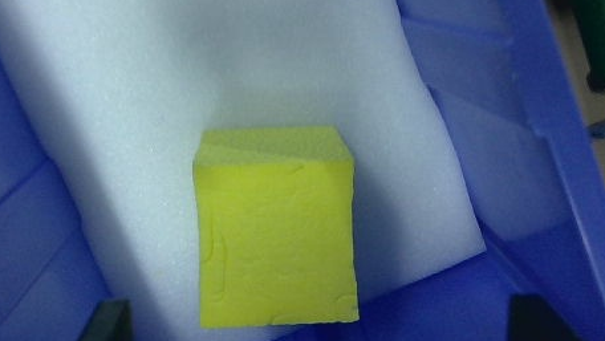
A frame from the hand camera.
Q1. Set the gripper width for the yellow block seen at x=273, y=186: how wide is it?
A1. ~2.2 inches.

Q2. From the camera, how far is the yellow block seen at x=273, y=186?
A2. ~8.7 inches.

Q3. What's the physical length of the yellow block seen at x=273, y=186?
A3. ~3.1 inches.

